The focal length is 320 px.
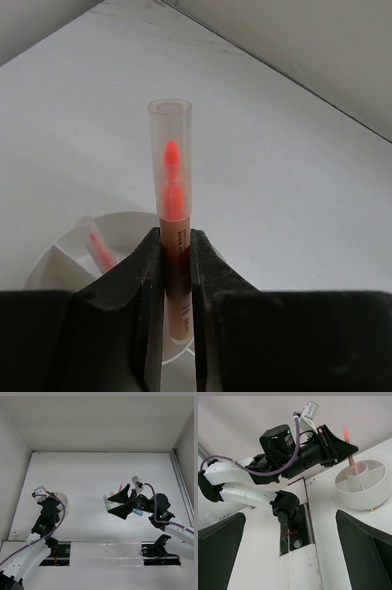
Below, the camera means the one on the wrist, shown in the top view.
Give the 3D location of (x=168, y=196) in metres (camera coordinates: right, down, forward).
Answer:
(-0.009, 0.000, 0.101)

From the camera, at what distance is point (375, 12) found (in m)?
0.465

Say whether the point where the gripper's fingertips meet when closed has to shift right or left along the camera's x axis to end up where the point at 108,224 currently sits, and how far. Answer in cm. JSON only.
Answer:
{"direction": "left", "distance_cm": 5.4}

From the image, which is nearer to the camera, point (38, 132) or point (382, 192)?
point (38, 132)

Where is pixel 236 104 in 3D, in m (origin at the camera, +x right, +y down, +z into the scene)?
(0.060, -0.135, 0.475)

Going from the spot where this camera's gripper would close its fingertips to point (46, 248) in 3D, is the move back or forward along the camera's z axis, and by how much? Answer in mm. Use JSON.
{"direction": "forward", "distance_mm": 137}

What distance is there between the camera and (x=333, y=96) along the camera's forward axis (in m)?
0.575

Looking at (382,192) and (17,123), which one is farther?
(382,192)

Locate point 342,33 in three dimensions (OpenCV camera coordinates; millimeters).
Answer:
(228, -253, 501)

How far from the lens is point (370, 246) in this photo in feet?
1.393

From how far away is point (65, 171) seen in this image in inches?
13.00

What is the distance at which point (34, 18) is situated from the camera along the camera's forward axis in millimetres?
416

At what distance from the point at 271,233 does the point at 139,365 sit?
325 millimetres

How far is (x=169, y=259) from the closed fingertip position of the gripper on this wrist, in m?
0.034

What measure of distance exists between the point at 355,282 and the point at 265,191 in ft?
0.502

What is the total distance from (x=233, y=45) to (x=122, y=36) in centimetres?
21.3

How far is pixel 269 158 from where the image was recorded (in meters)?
0.443

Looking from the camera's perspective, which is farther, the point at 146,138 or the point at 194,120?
the point at 194,120

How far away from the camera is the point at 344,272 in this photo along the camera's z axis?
389 mm

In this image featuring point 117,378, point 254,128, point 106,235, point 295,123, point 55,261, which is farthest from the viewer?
point 295,123

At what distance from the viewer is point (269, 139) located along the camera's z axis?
0.462m

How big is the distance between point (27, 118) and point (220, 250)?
0.836 feet

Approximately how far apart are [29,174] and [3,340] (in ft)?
1.056

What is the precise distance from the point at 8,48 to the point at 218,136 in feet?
0.929

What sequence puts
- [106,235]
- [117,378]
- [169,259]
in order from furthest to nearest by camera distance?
[106,235] > [169,259] > [117,378]

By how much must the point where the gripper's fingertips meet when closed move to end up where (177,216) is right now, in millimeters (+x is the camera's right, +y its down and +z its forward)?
(1, -12, -44)

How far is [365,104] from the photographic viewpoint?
0.563 metres
